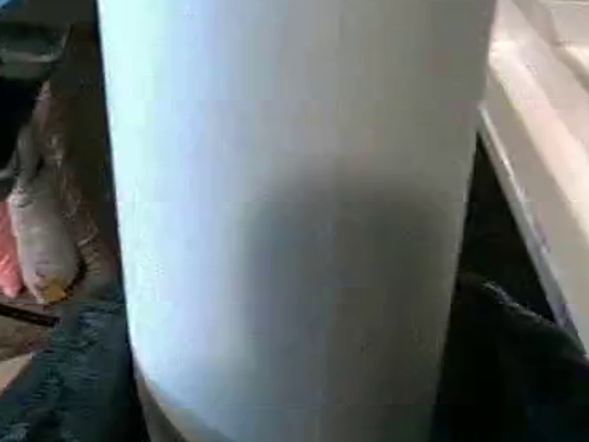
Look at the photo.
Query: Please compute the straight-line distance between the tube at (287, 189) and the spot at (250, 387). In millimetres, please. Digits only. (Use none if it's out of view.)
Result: 23
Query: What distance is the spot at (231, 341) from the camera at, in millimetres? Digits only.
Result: 67
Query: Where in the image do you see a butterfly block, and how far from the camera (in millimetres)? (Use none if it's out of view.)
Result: none
